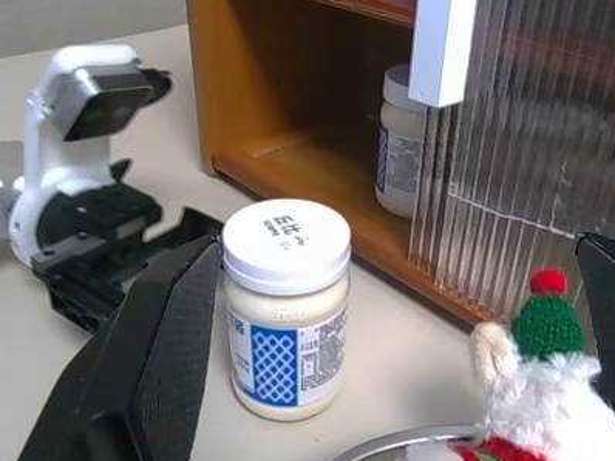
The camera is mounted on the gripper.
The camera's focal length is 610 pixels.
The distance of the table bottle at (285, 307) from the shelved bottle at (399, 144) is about 150 millimeters.
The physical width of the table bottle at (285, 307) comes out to 51 millimeters.
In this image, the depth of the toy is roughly 186 millimeters.
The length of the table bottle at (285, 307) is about 99 millimeters.
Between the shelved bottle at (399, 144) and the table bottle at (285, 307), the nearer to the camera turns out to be the table bottle.
